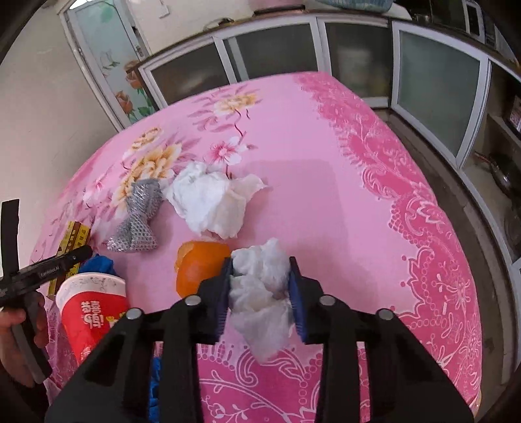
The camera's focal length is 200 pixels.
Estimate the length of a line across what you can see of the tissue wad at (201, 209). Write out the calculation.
Real span ≈ 5.5 cm
Opposite edges: (190, 229), (223, 173)
Span in the image = √((223 − 190)² + (229 − 173)²) = 65 px
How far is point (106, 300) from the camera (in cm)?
11.3
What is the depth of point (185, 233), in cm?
18.2
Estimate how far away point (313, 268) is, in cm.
13.5
